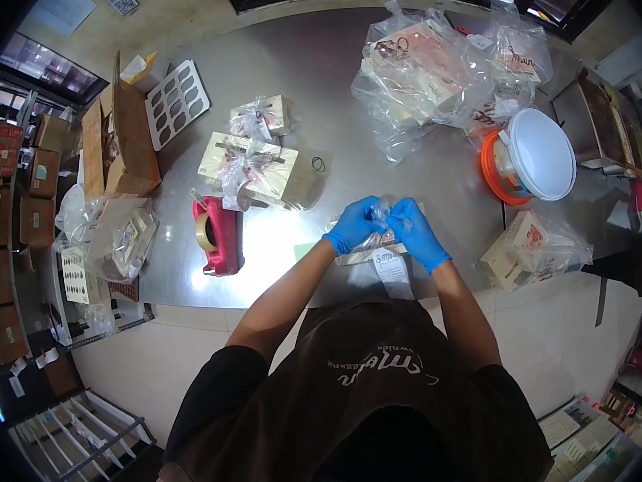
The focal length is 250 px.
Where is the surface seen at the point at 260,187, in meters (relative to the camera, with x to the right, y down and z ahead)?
(-0.120, -0.105, 0.472)

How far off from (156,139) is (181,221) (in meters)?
0.338

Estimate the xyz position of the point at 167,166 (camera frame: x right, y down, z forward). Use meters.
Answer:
(-0.510, -0.242, 0.671)

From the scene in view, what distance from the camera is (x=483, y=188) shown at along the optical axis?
56.1 cm

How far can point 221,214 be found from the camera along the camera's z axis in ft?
1.843

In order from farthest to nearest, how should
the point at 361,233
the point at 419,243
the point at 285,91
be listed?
the point at 285,91 → the point at 361,233 → the point at 419,243

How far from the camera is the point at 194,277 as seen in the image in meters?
0.666

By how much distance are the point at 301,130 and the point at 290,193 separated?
230 millimetres

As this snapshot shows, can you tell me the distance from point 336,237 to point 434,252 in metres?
0.185

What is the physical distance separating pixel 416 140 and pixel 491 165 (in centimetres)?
22.7

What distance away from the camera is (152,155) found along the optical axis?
2.119 ft

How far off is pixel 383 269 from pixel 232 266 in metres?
0.373

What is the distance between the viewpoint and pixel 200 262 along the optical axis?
662mm

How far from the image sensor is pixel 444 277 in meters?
0.395

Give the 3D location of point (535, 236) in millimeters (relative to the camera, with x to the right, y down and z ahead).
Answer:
(536, -9, 443)

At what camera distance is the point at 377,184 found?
0.596m

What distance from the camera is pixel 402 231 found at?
437 millimetres

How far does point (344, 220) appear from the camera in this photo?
18.56 inches

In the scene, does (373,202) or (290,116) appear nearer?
(373,202)

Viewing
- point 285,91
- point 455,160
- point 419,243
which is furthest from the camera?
point 285,91

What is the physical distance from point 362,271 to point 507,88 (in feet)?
2.160

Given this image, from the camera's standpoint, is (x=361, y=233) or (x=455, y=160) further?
(x=455, y=160)
